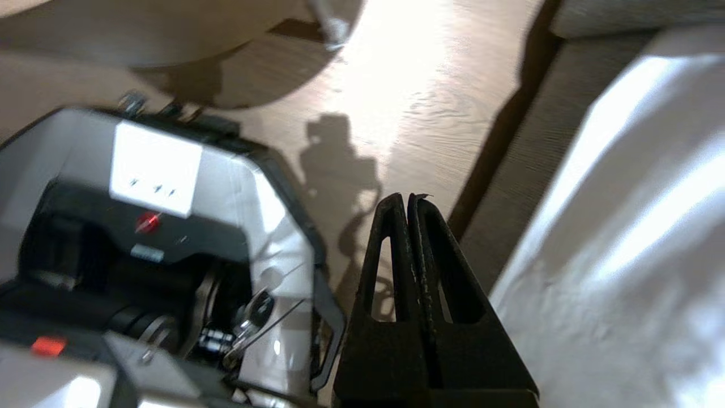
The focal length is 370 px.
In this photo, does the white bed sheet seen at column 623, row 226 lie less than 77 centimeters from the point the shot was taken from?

Yep

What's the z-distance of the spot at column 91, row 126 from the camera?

I'd estimate 48.7 centimeters.

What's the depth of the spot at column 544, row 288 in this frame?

39.2 centimeters.

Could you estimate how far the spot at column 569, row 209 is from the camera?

Somewhere near 39.0 centimeters.

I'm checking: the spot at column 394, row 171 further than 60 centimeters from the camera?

Yep

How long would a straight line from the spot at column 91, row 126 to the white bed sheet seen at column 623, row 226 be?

Straight line: 62.8 centimeters.

